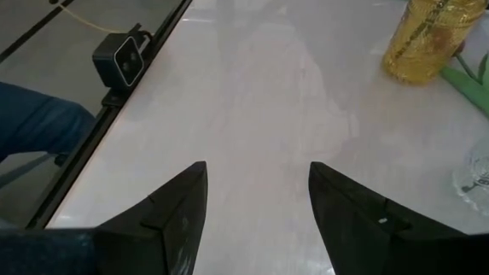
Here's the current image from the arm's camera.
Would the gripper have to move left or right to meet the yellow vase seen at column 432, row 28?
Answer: Right
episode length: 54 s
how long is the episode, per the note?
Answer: The episode is 54 s long.
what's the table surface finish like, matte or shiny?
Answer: Shiny, with soft reflections
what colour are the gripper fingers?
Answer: Black
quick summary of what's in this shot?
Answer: A pale, glossy tabletop seen between two dark gripper fingers, with an amber container, some green leaves and a clear glass item on the right, and a small black device mounted at the left edge.
